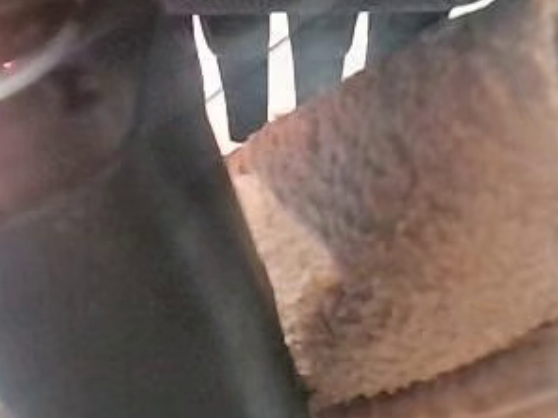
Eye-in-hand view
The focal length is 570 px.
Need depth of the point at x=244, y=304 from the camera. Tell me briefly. The camera is separated from the point at x=244, y=304 by 74 mm.
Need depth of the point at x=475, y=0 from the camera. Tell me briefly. The camera is separated from the point at x=475, y=0 by 68 mm.
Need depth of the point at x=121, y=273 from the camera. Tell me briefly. The camera is separated from the point at x=121, y=273 by 62 mm.
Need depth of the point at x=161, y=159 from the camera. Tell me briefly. The camera is separated from the point at x=161, y=159 by 59 mm.
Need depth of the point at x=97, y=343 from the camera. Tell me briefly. The camera is separated from the point at x=97, y=343 by 65 mm.
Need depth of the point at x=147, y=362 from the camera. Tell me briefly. The camera is separated from the point at x=147, y=362 by 69 mm.
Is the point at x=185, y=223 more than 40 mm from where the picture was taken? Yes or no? Yes.
